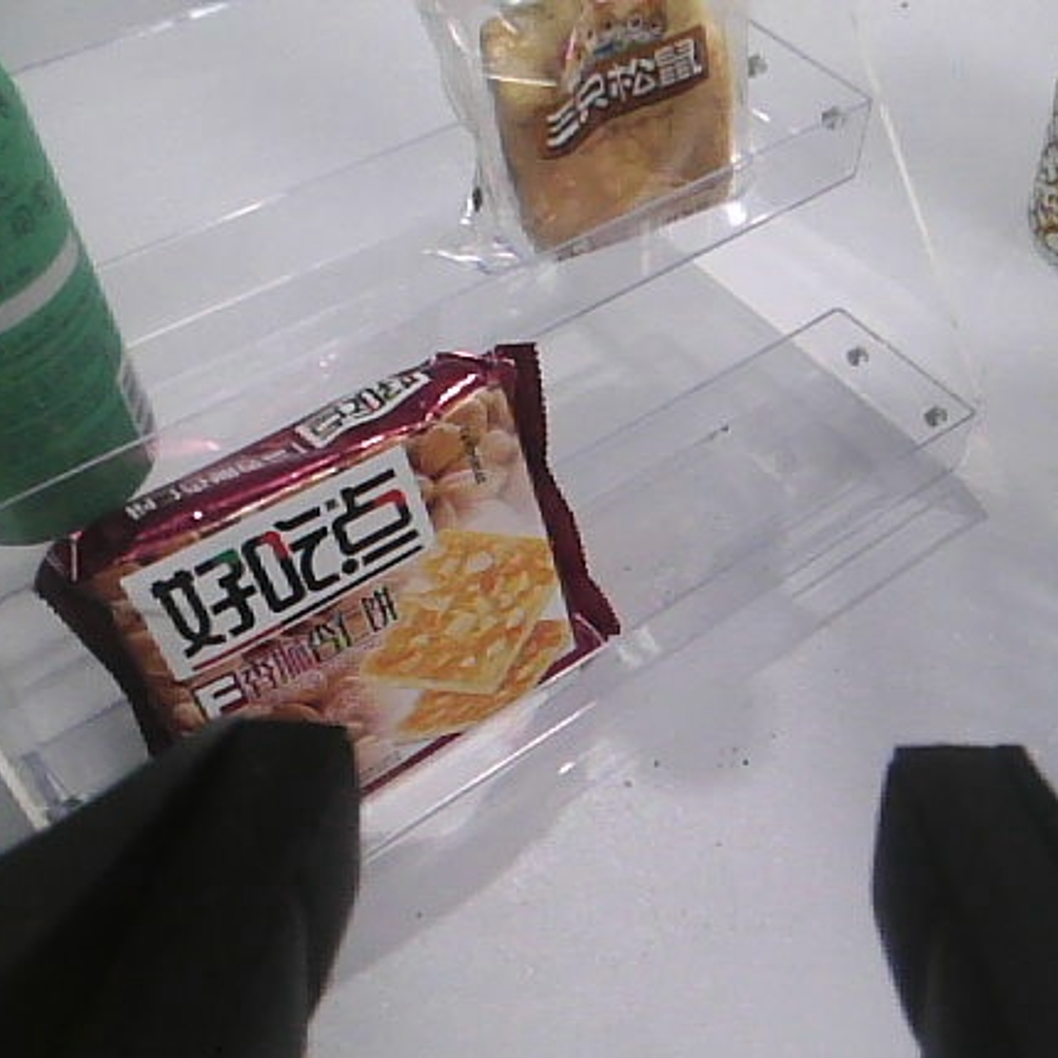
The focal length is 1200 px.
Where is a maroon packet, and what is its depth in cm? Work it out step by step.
Position in the image: (370, 572)
Edges: (130, 703), (559, 493)
Span in pixels = √((559 − 130)² + (703 − 493)²) = 478 px
True span ≈ 13.6 cm
Distance = focal length × true span / span in pixels = 1200 × 13.6 / 478 = 34.1 cm
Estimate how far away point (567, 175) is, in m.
0.376
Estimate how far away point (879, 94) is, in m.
0.667
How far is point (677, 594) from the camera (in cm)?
45.6
